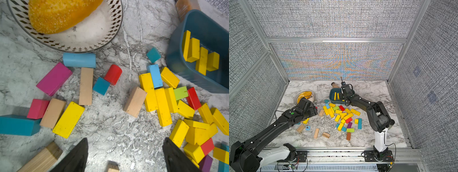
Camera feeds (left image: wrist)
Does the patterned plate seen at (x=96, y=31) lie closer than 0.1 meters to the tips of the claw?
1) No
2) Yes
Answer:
1
